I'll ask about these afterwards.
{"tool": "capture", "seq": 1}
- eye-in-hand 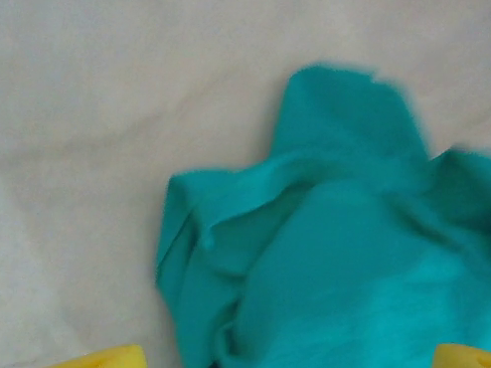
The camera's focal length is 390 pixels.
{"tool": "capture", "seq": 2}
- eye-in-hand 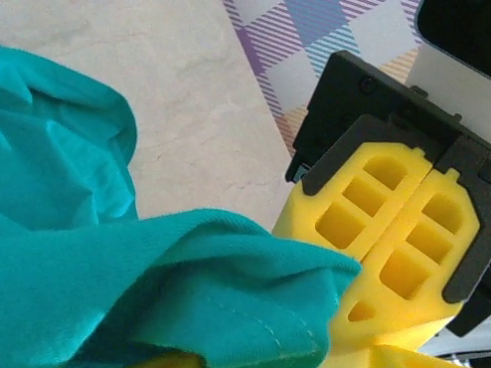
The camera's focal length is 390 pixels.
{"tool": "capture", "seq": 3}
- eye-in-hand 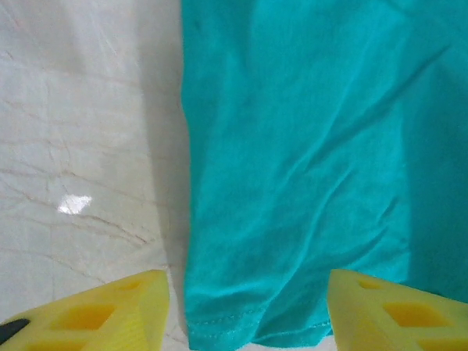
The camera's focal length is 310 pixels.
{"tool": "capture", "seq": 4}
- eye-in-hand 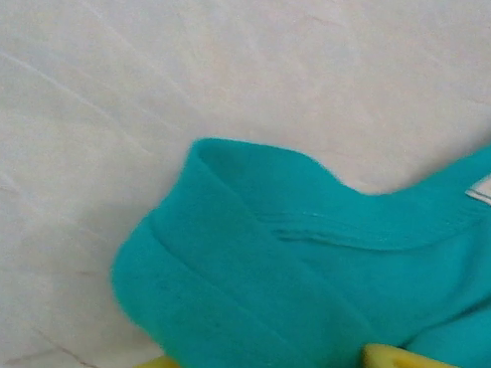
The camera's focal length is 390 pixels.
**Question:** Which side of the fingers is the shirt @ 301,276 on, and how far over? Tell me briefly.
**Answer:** 0.3 cm right to line up with the shirt @ 301,276.

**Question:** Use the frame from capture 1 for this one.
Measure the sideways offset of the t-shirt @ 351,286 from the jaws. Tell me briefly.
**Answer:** About 3.4 cm right.

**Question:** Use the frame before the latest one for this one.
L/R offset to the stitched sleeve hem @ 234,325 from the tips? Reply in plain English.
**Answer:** 0.5 cm left to line up with the stitched sleeve hem @ 234,325.

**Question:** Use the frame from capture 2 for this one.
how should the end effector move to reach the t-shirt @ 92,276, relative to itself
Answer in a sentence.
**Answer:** Travel 3.2 cm left, 3.7 cm up and 1.6 cm back.

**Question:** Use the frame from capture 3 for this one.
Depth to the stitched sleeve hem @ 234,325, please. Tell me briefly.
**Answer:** About 12.0 cm from the camera.

